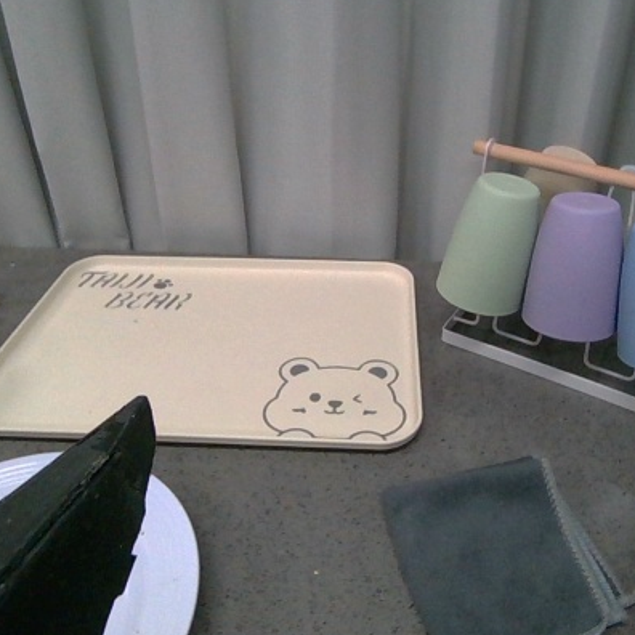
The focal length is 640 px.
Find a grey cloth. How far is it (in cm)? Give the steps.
Position in the image: (502, 570)
Edge pixels: (405, 583), (590, 543)
Apparent span = sqrt((590 - 405)^2 + (583 - 543)^2) = 189 px
Physical span: about 12.1 cm
Distance = focal length * physical span / apparent span = 640 * 12.1 / 189 = 41.0 cm
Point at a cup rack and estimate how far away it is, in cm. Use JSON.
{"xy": [592, 369], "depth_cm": 55.5}
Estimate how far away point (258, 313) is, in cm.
64.7
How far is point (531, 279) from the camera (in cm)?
53.0
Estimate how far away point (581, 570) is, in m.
0.388
